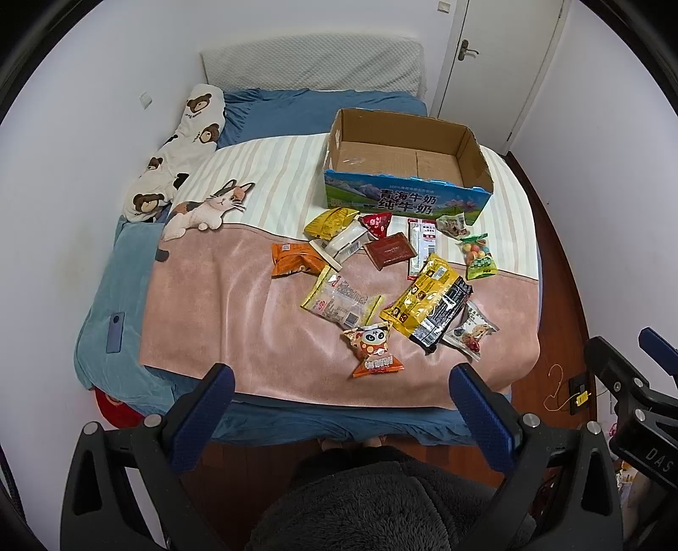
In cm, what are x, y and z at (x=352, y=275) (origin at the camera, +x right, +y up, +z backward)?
(3.3, 4.8, -59.8)

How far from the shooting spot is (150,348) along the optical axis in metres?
0.497

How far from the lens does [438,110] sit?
5.389 feet

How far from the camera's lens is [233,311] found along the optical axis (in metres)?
0.528

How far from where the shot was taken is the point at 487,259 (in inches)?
22.80

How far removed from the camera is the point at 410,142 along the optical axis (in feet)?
2.243

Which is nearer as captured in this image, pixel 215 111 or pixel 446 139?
pixel 446 139

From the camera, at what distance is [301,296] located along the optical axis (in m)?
0.577

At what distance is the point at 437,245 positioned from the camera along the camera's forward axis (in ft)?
2.040

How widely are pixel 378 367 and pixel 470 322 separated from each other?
233 mm

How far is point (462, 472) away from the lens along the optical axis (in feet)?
3.788

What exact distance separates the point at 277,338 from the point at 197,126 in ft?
4.190

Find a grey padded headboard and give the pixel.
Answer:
(308, 63)

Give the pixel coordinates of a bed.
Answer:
(127,296)

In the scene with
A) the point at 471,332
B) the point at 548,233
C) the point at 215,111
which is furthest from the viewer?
the point at 548,233

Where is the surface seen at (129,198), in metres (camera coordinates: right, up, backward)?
(-0.903, 0.419, -0.787)

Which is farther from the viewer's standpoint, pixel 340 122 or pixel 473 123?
pixel 473 123

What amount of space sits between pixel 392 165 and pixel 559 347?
176.2cm

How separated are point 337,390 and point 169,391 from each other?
0.607 metres
